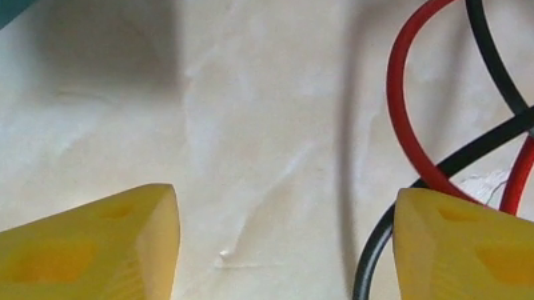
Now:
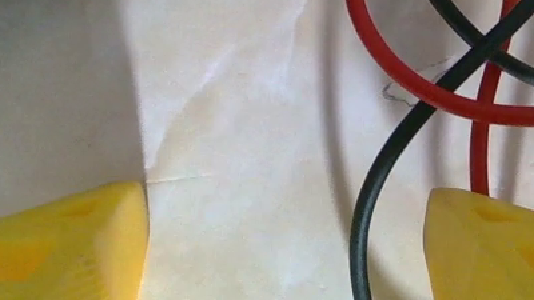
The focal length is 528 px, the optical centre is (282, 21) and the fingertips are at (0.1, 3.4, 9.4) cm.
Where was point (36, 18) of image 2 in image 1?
[138, 104]
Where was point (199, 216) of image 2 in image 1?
out of view
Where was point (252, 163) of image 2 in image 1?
[324, 254]
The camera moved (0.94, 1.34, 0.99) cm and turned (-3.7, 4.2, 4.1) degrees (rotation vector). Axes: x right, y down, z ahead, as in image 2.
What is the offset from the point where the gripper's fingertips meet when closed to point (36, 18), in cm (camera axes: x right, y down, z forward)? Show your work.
Match in image 1: (138, 104)
Lens distortion: small
Without the rotation = (138, 104) rotated by (3.7, -4.2, -4.1) degrees = (102, 82)
Shift in x = 102 - 36 = 66 px
Pixels from centre = 102 - 282 = -180 px
Depth = (focal length * move right - pixels from centre * move ahead) / shift = (528 * 0.94 - (-180) * 0.99) / 66 = (496.32 - (-178.2)) / 66 = 674.52 / 66 = 10.2 cm
Right of the camera = (x - centre x) * depth / focal length = (36 - 282) * 10.2 / 528 = -4.8 cm
Down from the camera = (y - centre y) * depth / focal length = (18 - 21) * 10.2 / 528 = -0.1 cm
From the fingertips = (right, down, depth) - fingertips = (-4.8, -0.1, 10.2) - (0.1, 3.4, 9.4) = (-4.9, -3.5, 0.8) cm
If I closed now, would that point be between the fingertips? no
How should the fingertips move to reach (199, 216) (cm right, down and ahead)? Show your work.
Match in image 1: out of view, so can't triangulate
Depth ≈ 9.7 cm
Right of the camera = (x - centre x) * depth / focal length = (199 - 282) * 9.7 / 528 = -1.5 cm
Down from the camera = (y - centre y) * depth / focal length = (216 - 21) * 9.7 / 528 = 3.6 cm
From the fingertips = (right, down, depth) - fingertips = (-1.5, 3.6, 9.7) - (0.1, 3.4, 9.4) = (-1.6, 0.2, 0.3) cm
If I closed now, would that point be between the fingertips? yes
